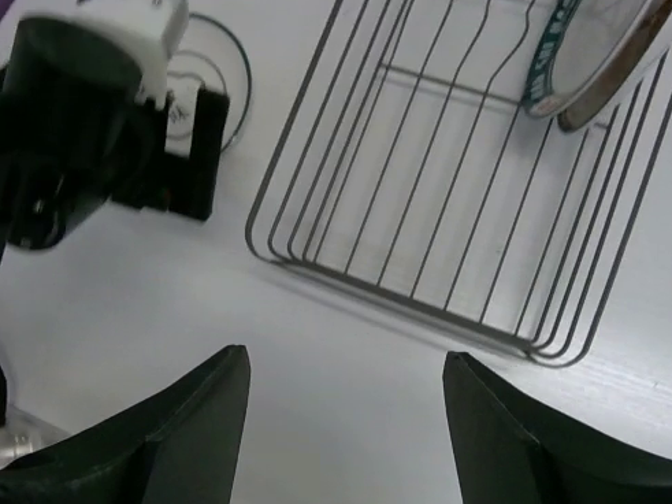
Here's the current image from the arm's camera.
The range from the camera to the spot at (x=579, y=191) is 454 mm.
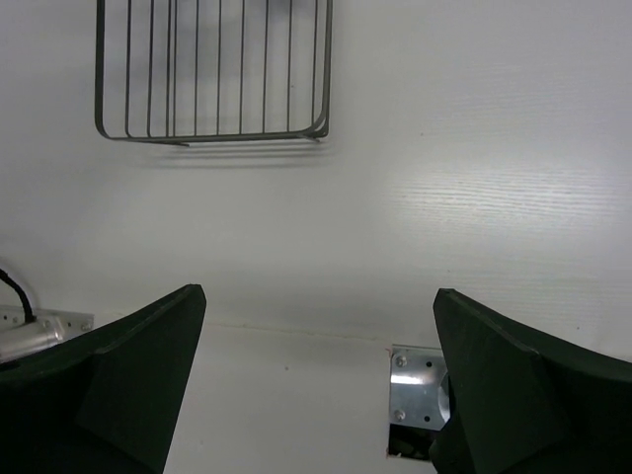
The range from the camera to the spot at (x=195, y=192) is 493 mm.
